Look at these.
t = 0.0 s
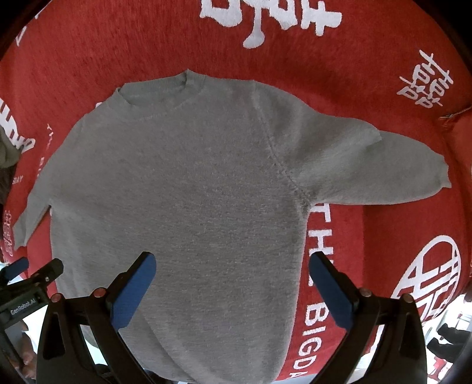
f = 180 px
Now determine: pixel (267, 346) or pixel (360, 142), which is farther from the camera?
pixel (360, 142)
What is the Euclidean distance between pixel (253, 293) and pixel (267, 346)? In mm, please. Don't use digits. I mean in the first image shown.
seventy-eight millimetres
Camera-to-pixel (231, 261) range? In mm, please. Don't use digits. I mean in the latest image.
one hundred seventy-nine millimetres
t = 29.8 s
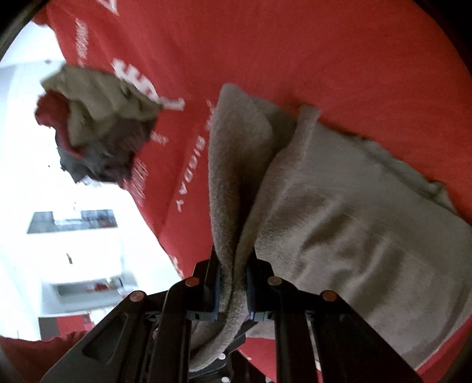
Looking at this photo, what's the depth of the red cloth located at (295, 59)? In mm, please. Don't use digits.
one hundred sixteen millimetres
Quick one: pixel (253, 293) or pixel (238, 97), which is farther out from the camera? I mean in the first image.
pixel (238, 97)
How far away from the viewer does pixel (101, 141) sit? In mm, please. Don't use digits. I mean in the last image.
five hundred eighty-six millimetres
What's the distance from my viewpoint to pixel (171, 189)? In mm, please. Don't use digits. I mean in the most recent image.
five hundred twenty-five millimetres
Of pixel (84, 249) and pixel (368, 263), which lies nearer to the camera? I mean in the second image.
pixel (368, 263)
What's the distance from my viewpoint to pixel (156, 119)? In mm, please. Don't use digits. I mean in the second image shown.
six hundred nine millimetres
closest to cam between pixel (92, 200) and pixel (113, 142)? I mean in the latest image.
pixel (113, 142)
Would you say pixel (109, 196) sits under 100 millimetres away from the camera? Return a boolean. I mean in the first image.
false
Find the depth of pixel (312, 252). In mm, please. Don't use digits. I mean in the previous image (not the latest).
one hundred eighty-four millimetres
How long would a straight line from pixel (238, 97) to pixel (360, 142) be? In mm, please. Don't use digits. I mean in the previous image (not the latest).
one hundred eighty-one millimetres
